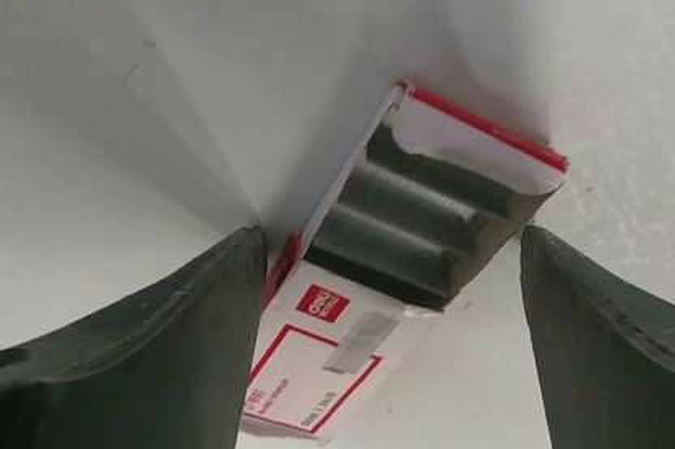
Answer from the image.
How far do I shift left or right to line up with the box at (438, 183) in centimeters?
1.0 cm to the right
